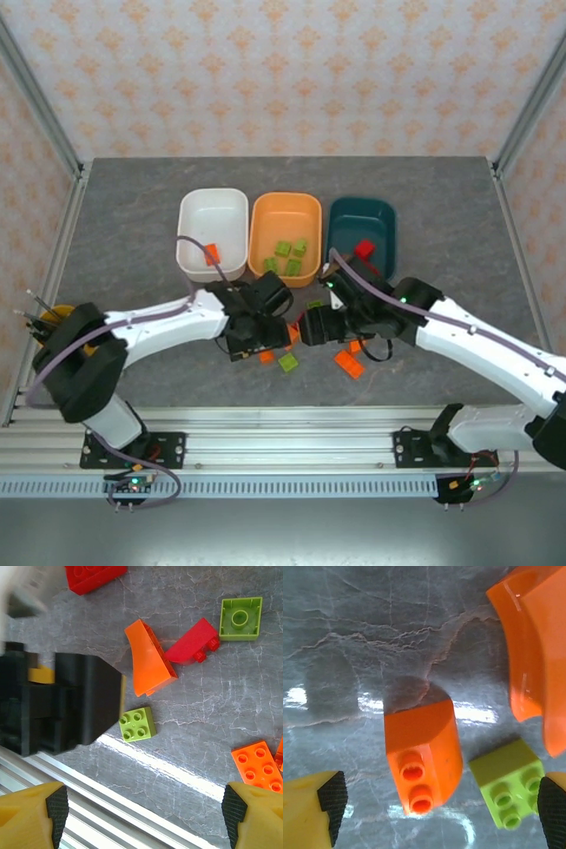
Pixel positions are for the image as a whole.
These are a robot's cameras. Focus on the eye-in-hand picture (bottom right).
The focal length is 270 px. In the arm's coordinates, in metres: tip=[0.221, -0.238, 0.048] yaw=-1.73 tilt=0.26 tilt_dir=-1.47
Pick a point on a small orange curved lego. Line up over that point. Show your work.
Small orange curved lego: at (423, 755)
Where the gripper would land: (436, 767)
Error right in the picture ≈ -0.004 m
Error up in the picture ≈ 0.006 m
Picture right, in the arm's axes = (cos(yaw), sin(yaw)) = (cos(-1.73), sin(-1.73)) = (-0.159, -0.987)
Picture up, in the arm's axes = (-sin(yaw), cos(yaw)) = (0.987, -0.159)
Move = error right × picture right + error up × picture up = -0.004 × (-0.159, -0.987) + 0.006 × (0.987, -0.159) = (0.007, 0.003) m
Target = tip + move = (0.221, -0.238) + (0.007, 0.003) = (0.228, -0.235) m
Length of the move = √(0.007² + 0.003²) = 0.008 m
Lined up before the move (within 0.02 m)? 0.008 < 0.02, so yes
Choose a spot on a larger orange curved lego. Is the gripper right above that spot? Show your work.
Larger orange curved lego: at (559, 655)
Where the gripper would land: (436, 767)
Error right in the picture ≈ 0.044 m
Error up in the picture ≈ 0.041 m
Picture right, in the arm's axes = (cos(yaw), sin(yaw)) = (cos(-1.73), sin(-1.73)) = (-0.159, -0.987)
Picture up, in the arm's axes = (-sin(yaw), cos(yaw)) = (0.987, -0.159)
Move = error right × picture right + error up × picture up = 0.044 × (-0.159, -0.987) + 0.041 × (0.987, -0.159) = (0.033, -0.050) m
Target = tip + move = (0.221, -0.238) + (0.033, -0.050) = (0.254, -0.288) m
Length of the move = √(0.033² + (-0.050)²) = 0.060 m
Lined up (within 0.02 m)? 0.060 ≥ 0.02, so no
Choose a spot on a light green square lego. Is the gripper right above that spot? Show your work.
Light green square lego: at (508, 782)
Where the gripper would land: (436, 767)
Error right in the picture ≈ 0.036 m
Error up in the picture ≈ -0.024 m
Picture right, in the arm's axes = (cos(yaw), sin(yaw)) = (cos(-1.73), sin(-1.73)) = (-0.159, -0.987)
Picture up, in the arm's axes = (-sin(yaw), cos(yaw)) = (0.987, -0.159)
Move = error right × picture right + error up × picture up = 0.036 × (-0.159, -0.987) + (-0.024) × (0.987, -0.159) = (-0.029, -0.032) m
Target = tip + move = (0.221, -0.238) + (-0.029, -0.032) = (0.192, -0.270) m
Length of the move = √((-0.029)² + (-0.032)²) = 0.043 m
Lined up (within 0.02 m)? 0.043 ≥ 0.02, so no
